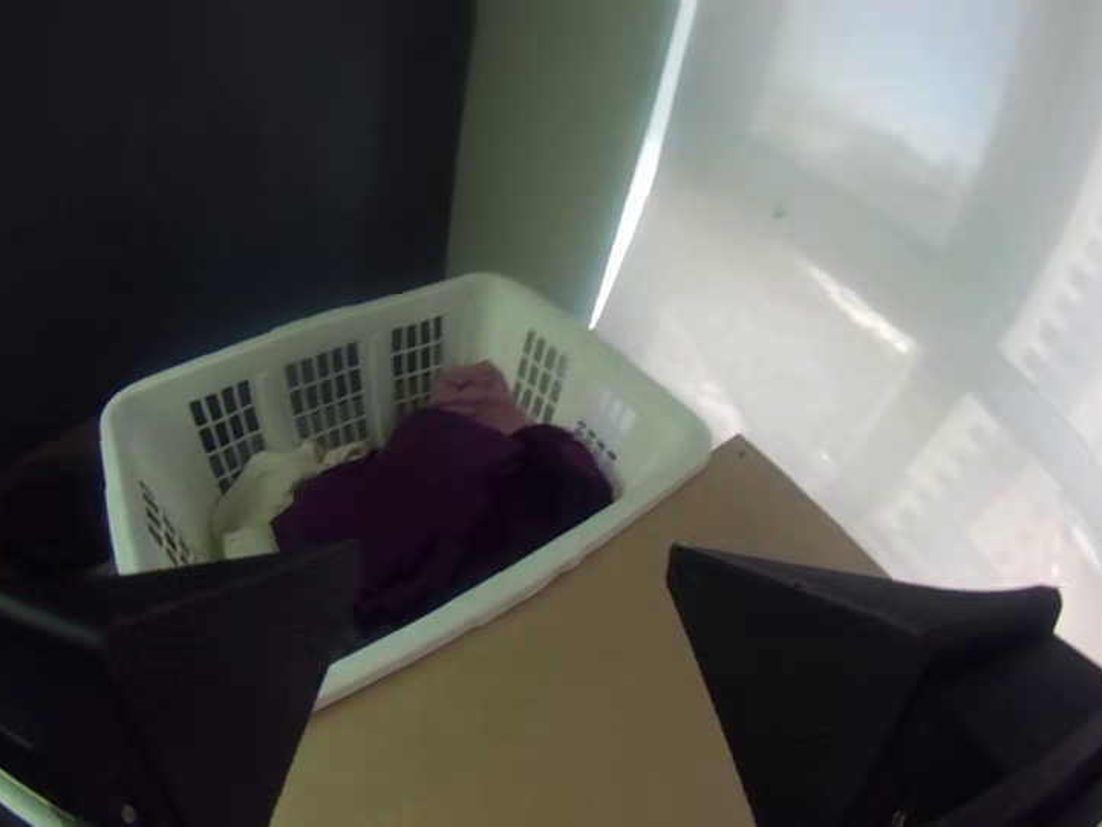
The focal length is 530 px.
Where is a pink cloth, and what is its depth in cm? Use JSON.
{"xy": [478, 392], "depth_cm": 74.3}
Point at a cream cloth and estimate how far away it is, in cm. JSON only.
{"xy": [262, 498], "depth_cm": 58.9}
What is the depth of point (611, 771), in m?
0.296
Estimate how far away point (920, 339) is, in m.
0.520
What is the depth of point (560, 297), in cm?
105.6
